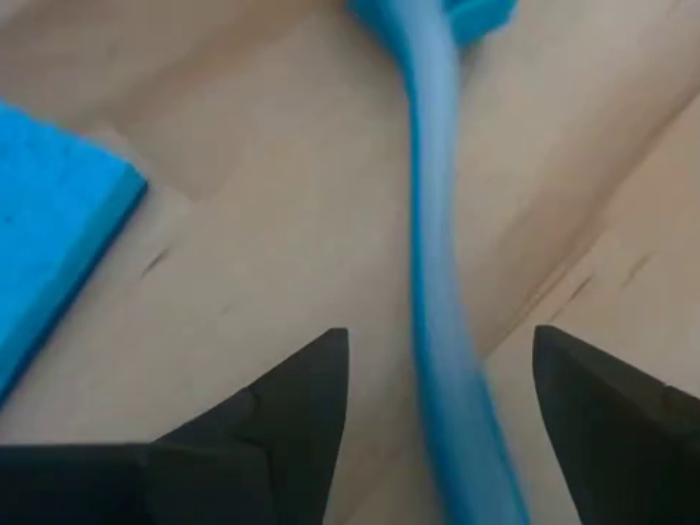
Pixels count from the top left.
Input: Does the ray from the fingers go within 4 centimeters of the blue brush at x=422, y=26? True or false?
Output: false
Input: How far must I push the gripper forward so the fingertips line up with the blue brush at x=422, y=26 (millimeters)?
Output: approximately 73 millimeters
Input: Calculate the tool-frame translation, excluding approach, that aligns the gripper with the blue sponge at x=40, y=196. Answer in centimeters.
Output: left 10.5 centimeters, up 3.0 centimeters
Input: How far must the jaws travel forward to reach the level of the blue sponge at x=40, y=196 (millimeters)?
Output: approximately 25 millimeters
